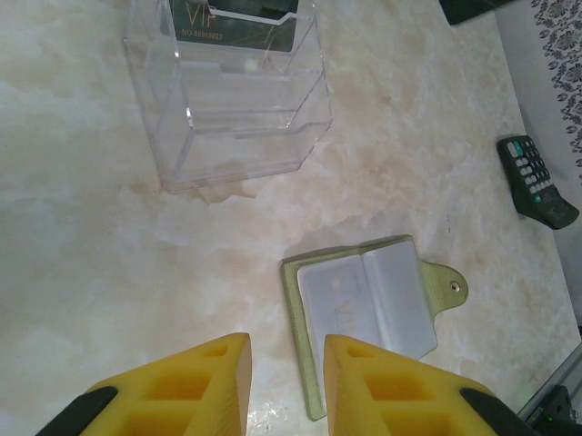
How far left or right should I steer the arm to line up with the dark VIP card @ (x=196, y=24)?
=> left: 1.9 in
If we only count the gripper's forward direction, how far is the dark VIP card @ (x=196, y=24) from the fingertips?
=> 5.8 in
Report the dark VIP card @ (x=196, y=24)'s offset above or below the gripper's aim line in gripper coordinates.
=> up: 3.3 in
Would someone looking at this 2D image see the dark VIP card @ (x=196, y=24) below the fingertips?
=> no
